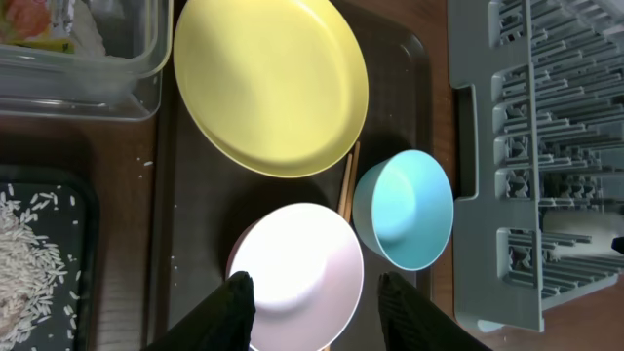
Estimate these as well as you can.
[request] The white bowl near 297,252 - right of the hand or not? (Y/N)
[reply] N
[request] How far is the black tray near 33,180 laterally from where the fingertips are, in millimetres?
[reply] 178 mm left
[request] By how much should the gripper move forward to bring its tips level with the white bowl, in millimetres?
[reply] 161 mm
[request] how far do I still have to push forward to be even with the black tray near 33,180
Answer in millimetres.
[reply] 107 mm
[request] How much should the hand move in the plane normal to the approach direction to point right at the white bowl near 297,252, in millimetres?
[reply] 15 mm left, 119 mm down
